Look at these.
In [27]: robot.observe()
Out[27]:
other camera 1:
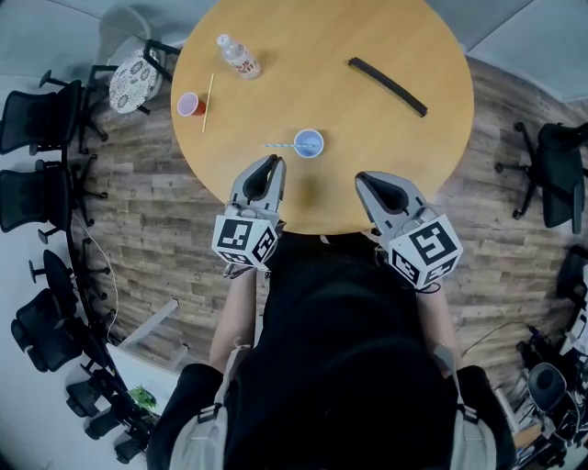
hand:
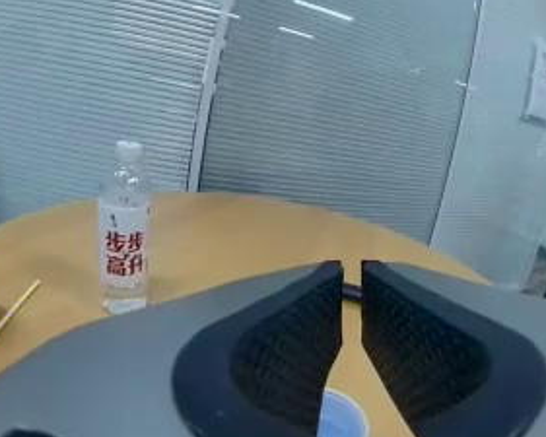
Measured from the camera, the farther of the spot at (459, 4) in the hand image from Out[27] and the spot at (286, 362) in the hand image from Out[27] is the spot at (459, 4) in the hand image from Out[27].
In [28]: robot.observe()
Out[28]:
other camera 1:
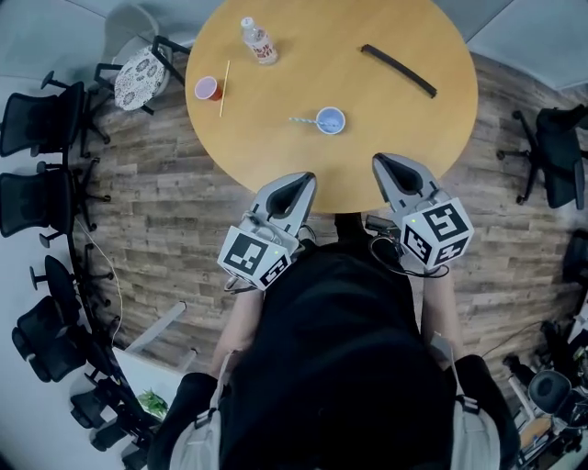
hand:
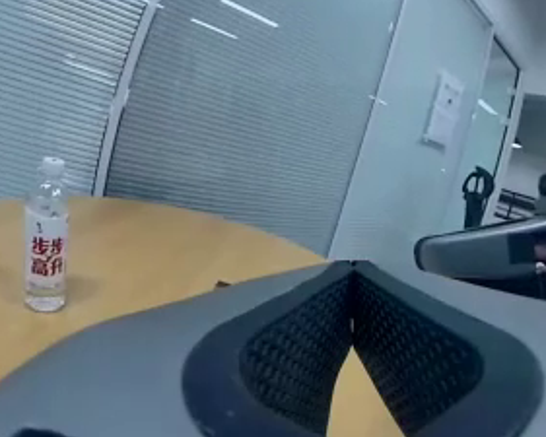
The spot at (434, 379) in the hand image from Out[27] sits 7.3 cm from the camera.
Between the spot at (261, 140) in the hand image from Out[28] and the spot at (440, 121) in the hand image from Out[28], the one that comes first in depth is the spot at (261, 140) in the hand image from Out[28].
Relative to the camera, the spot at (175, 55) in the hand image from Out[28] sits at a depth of 88.8 cm.
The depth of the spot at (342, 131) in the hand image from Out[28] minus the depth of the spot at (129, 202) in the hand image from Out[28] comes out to 39.3 cm.
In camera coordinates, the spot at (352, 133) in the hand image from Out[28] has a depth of 131.7 cm.
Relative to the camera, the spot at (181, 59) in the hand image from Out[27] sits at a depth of 83.1 cm.
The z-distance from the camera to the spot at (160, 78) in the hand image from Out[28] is 90.8 cm.
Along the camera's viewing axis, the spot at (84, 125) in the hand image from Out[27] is 87.4 cm out.
